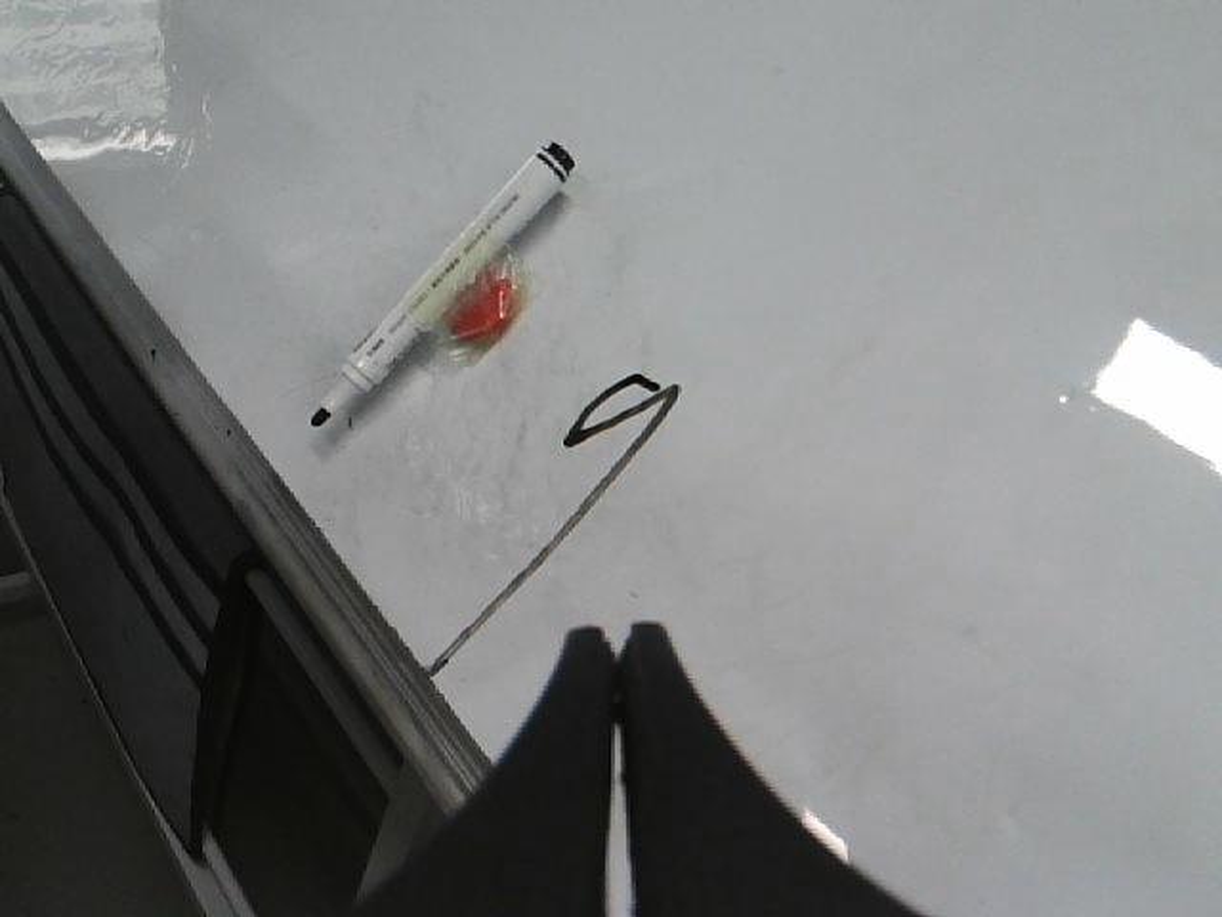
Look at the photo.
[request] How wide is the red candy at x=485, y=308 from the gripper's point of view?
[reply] Around 2.3cm
